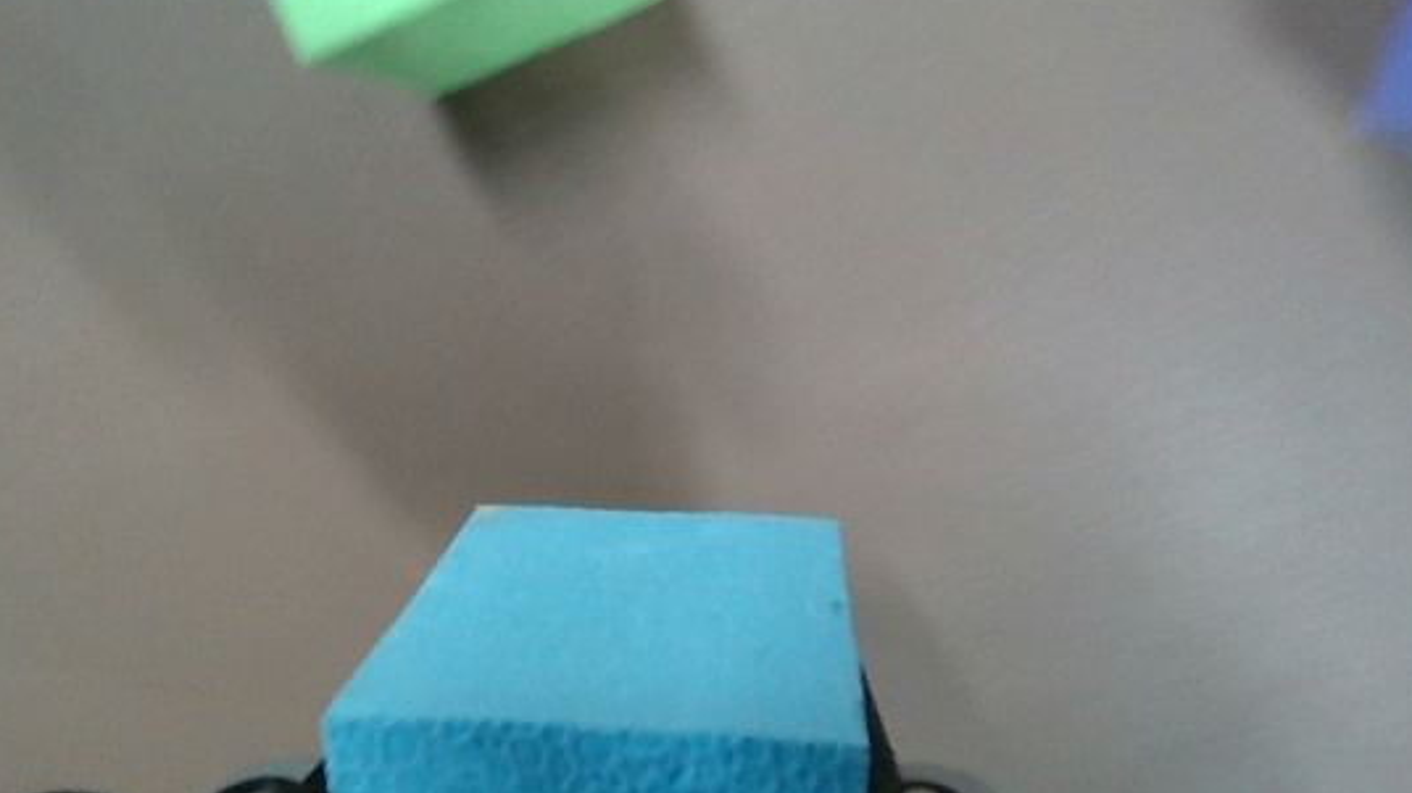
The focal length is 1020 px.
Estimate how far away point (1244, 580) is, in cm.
22.3
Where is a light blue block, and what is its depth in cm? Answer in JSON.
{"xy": [599, 757], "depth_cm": 10.9}
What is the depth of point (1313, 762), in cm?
22.9
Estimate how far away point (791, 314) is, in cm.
22.5
